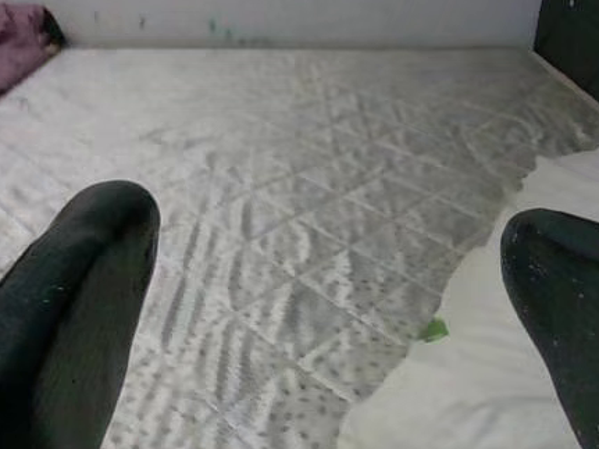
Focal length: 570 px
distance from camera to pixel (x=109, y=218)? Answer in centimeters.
8.7
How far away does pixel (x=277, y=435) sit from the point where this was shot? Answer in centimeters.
51.1
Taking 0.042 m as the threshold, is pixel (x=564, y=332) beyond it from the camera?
Yes
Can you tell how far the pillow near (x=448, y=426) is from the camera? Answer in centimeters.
39.9
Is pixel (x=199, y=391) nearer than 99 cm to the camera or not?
Yes
